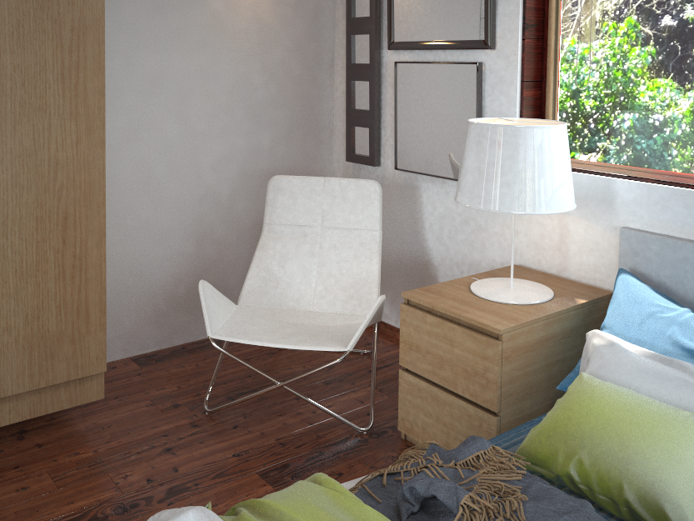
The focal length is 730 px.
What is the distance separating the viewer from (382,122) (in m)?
3.43

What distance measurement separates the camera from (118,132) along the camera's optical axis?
9.92ft

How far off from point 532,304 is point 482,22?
1.14 m

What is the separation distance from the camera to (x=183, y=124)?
3199mm

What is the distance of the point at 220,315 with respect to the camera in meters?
2.78

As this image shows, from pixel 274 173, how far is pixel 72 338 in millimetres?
1370

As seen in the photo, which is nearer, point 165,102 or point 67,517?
point 67,517

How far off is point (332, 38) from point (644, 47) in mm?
1622

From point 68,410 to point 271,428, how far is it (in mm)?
763

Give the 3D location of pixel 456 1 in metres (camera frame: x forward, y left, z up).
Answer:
(2.90, -0.46, 1.07)

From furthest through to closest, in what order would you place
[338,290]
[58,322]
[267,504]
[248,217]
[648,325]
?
1. [248,217]
2. [338,290]
3. [58,322]
4. [648,325]
5. [267,504]

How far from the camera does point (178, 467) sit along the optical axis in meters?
2.50

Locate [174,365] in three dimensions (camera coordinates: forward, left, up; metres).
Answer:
(3.24, 0.73, -0.43)

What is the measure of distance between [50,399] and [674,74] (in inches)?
93.3

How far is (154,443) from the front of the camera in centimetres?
263

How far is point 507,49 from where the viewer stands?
9.12 ft

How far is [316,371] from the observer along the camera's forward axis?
2.60 metres

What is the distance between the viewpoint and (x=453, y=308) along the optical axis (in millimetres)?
2406

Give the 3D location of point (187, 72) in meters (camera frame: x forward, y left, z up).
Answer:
(3.15, 0.72, 0.83)

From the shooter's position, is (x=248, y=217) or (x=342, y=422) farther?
(x=248, y=217)

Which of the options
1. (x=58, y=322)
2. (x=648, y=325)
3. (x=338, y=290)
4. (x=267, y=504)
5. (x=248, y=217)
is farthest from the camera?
(x=248, y=217)

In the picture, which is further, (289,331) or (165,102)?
(165,102)

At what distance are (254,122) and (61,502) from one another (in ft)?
5.88
